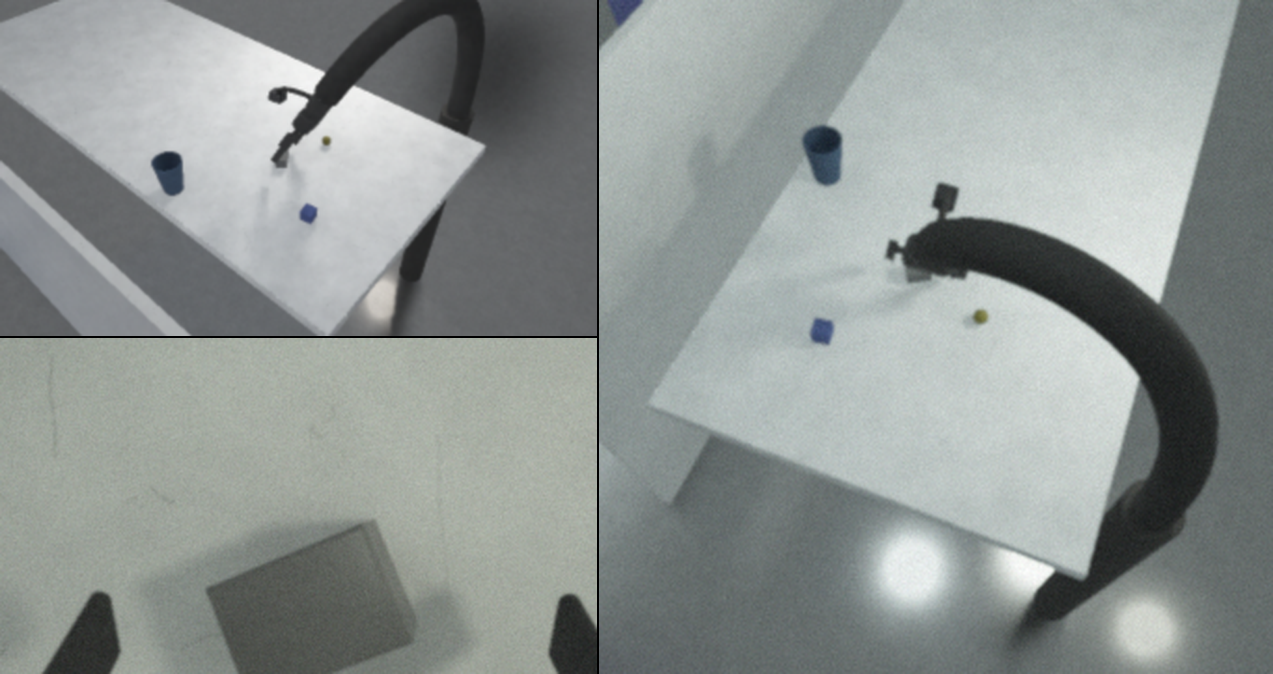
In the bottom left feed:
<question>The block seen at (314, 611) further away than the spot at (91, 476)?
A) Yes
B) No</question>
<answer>B</answer>
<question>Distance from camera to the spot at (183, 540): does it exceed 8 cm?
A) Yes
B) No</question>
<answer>A</answer>
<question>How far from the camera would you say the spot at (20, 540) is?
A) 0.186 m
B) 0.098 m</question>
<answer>A</answer>
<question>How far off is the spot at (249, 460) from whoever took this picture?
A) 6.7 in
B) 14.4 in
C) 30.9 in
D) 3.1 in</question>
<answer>A</answer>
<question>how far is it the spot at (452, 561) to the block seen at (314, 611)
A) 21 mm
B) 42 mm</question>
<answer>B</answer>
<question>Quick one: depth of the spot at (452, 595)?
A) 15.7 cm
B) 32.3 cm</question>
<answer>A</answer>
